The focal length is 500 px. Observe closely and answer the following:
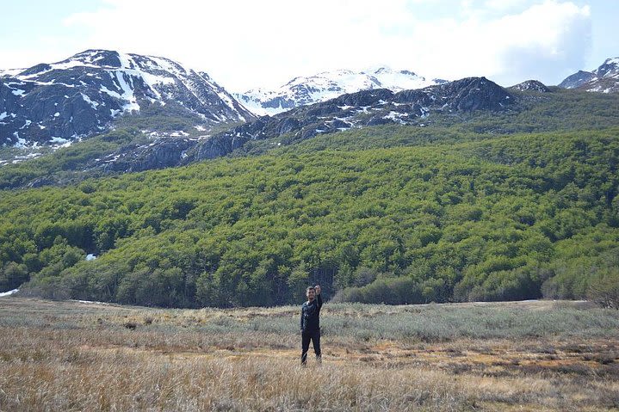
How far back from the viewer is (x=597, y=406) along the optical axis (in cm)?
832

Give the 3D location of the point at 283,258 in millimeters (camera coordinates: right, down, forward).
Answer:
(-3728, 7590, 72502)

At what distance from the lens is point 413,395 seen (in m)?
7.76

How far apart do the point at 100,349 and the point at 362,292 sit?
51302 mm

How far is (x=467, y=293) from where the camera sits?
6146cm

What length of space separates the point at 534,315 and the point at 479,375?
2077 cm

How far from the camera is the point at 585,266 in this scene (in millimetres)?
57408

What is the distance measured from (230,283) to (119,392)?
63875mm

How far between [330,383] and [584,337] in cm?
1824

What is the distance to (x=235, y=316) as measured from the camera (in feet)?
106

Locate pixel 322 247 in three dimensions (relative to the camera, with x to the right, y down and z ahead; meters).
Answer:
(1.89, 6.09, 73.88)

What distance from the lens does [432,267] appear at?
67395mm

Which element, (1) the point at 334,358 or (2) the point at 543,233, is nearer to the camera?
(1) the point at 334,358

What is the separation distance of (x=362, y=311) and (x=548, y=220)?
50.4 metres

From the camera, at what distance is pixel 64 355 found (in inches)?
407

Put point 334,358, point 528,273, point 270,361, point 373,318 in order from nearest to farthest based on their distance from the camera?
1. point 270,361
2. point 334,358
3. point 373,318
4. point 528,273

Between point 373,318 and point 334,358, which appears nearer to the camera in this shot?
point 334,358

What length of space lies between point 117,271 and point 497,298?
51504 mm

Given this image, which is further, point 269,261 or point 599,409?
point 269,261

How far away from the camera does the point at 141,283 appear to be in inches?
2714

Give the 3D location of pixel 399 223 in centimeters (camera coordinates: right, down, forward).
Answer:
(1397, 270, 7845)

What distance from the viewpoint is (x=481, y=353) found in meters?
17.3

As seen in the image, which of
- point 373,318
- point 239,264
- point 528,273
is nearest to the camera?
point 373,318
